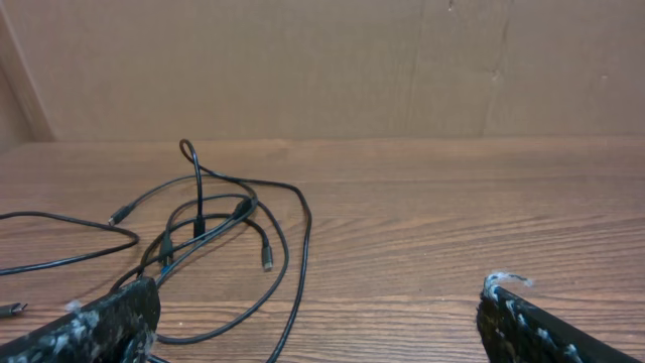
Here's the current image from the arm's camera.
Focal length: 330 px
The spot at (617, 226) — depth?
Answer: About 0.385 m
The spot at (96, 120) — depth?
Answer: About 0.599 m
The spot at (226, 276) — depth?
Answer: About 0.323 m
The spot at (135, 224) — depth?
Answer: About 0.397 m
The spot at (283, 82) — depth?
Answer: About 0.562 m
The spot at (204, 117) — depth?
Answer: About 0.595 m
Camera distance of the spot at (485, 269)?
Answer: About 0.328 m
